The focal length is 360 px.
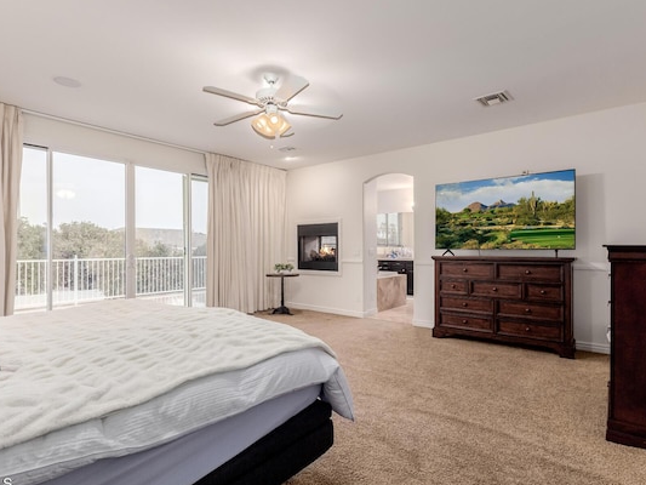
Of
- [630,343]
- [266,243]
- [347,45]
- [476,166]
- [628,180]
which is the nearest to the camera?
[630,343]

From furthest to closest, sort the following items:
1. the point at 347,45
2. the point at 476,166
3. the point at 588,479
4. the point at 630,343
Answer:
1. the point at 476,166
2. the point at 347,45
3. the point at 630,343
4. the point at 588,479

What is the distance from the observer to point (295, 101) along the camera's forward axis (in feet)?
11.8

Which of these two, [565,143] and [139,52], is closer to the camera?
[139,52]

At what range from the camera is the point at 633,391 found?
2066mm

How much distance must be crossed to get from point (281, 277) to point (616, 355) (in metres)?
4.64

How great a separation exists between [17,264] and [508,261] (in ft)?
18.4

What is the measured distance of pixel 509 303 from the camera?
4.04 meters

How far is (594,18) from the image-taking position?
2.37 metres

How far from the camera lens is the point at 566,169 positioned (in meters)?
4.15

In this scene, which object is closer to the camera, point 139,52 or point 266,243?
point 139,52

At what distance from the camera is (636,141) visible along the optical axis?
12.5 ft

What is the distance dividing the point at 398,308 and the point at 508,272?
2.88 meters

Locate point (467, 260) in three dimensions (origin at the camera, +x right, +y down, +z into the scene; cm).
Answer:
(173, 22, 433)

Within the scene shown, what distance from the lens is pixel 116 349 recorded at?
1.44 meters

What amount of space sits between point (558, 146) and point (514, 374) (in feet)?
8.90

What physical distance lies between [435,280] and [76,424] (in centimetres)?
423

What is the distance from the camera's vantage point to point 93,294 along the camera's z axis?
4923mm

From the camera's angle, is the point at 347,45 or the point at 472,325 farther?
the point at 472,325

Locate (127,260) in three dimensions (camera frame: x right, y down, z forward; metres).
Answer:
(-2.61, 0.24, 4.67)

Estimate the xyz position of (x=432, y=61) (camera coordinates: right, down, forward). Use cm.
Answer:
(86, -144, 287)

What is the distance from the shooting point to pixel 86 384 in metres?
1.11

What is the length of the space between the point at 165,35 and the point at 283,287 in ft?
14.2
